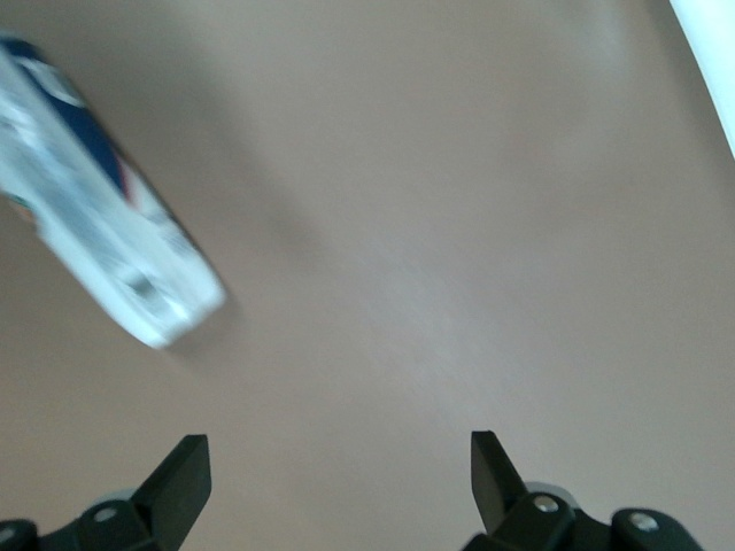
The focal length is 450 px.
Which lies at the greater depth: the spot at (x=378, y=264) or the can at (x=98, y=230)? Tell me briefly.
That's the spot at (x=378, y=264).
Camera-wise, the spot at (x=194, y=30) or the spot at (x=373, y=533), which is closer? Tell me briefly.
The spot at (x=194, y=30).
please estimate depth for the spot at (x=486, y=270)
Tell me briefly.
It's about 396 millimetres away.
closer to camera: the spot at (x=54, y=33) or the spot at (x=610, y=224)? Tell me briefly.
That would be the spot at (x=54, y=33).
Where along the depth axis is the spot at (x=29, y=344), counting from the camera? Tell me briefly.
353 millimetres, roughly.
